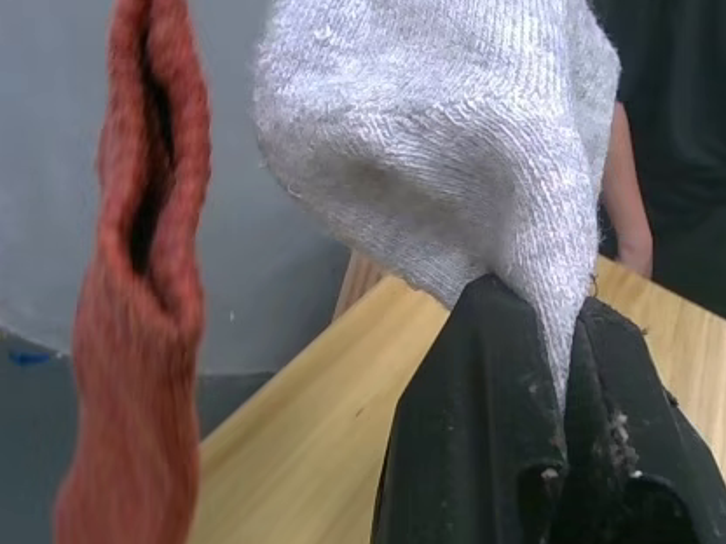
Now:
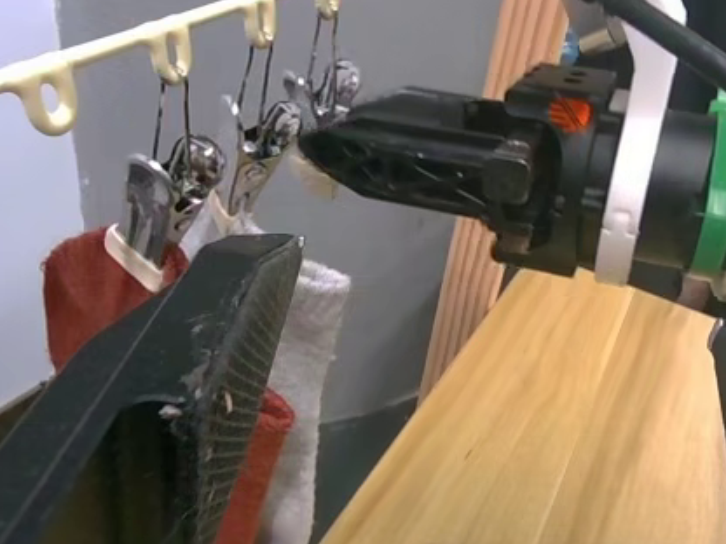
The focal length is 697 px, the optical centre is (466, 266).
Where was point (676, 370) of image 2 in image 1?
hidden
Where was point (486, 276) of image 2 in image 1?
hidden
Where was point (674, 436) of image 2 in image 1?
hidden
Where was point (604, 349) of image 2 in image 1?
hidden
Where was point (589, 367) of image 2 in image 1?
hidden
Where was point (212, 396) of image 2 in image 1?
on the gripper
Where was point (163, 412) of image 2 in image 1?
on the gripper
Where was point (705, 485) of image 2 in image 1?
hidden
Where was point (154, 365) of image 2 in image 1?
on the gripper
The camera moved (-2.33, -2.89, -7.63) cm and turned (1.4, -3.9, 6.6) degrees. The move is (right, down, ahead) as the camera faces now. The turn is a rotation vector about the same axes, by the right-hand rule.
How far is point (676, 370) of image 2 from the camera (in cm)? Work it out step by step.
Match in image 1: hidden, so can't triangulate
Depth by eye ≈ 49.3 cm
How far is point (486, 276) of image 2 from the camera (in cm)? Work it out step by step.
Match in image 1: hidden, so can't triangulate
Depth by eye ≈ 54.8 cm
